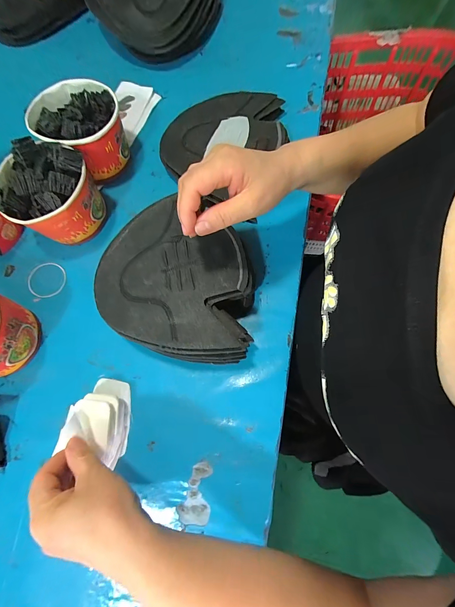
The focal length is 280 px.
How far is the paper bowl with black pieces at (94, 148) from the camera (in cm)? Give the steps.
Endpoints: (37, 95), (128, 161)
True size ~ 16.7 cm
Size in pixels = sqrt((128 - 37)**2 + (161 - 95)**2) = 112 px
Depth = focal length * true size / size in pixels = 280 * 16.7 / 112 = 41.8 cm
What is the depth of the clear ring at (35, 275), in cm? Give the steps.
Endpoints: (27, 280), (66, 280)
True size ~ 5.7 cm
Size in pixels = 66 - 27 = 39 px
Depth = focal length * true size / size in pixels = 280 * 5.7 / 39 = 40.9 cm
